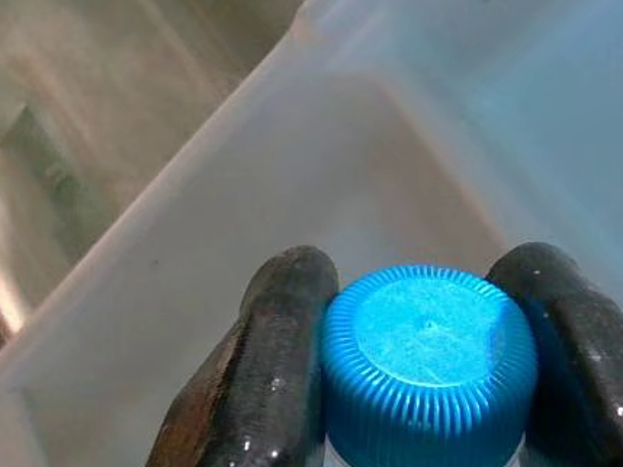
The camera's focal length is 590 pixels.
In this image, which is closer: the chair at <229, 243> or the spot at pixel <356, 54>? Not in frame.
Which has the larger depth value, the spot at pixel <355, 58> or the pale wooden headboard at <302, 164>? Pale wooden headboard not visible.
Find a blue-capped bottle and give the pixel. <429, 383>
